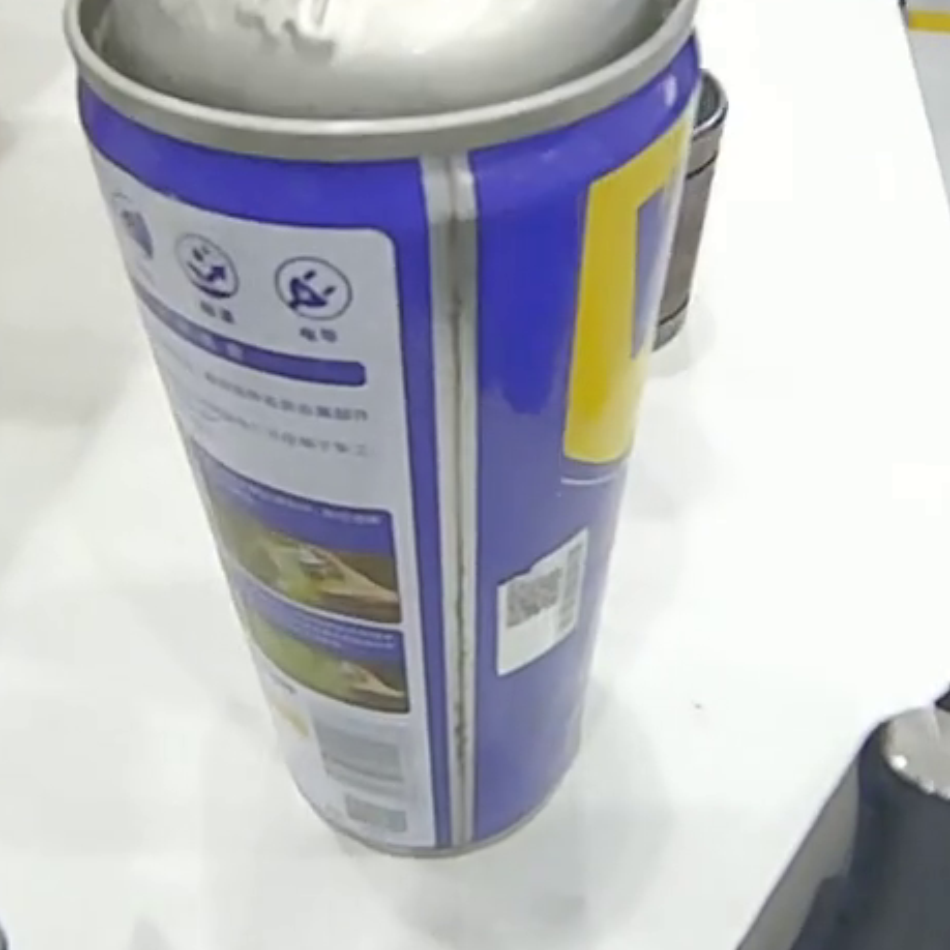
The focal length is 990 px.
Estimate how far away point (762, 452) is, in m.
0.260
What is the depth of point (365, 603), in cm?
13.1
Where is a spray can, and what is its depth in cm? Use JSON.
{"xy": [392, 69], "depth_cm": 8.3}
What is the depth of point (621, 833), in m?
0.196
